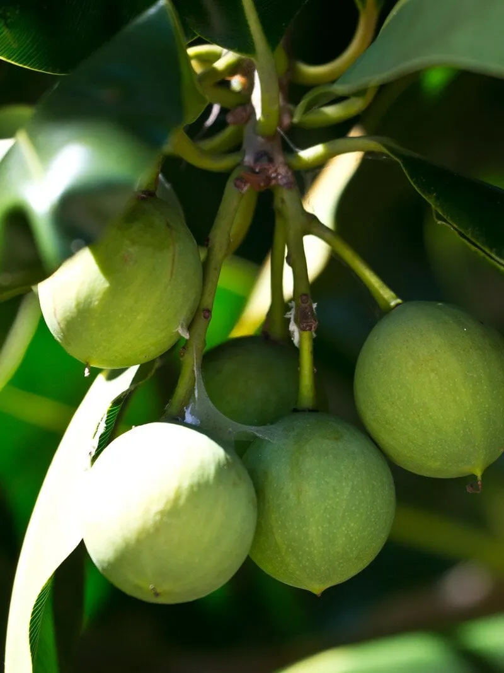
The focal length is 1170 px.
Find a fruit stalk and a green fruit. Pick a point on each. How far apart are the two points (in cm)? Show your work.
Fruit stalk: at (207, 297), depth: about 27.5 cm
Green fruit: at (168, 513), depth: about 24.0 cm
Gap in the image plane: about 4.6 cm
Depth gap = 27.5 - 24.0 = 3.5 cm
Straight-line distance = sqrt(gap in the image plane^2 + depth gap^2) = sqrt(4.6^2 + 3.5^2) = 5.8 cm
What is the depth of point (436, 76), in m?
0.36
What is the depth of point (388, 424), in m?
0.27
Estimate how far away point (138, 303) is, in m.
0.25
